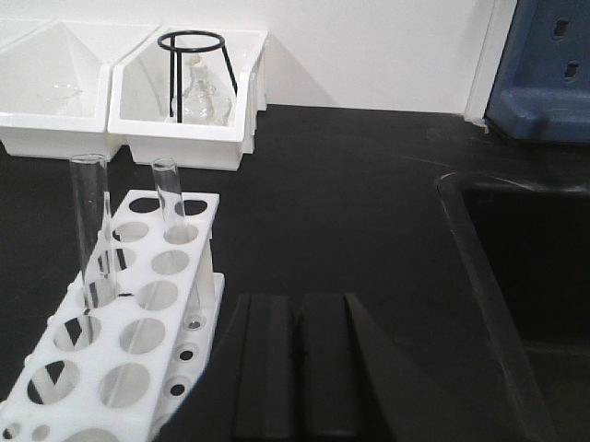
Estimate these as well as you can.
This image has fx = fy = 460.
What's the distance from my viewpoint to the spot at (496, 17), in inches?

25.3 inches

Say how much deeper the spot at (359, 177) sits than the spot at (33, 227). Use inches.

3.9 inches

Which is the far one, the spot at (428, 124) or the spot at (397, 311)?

the spot at (428, 124)

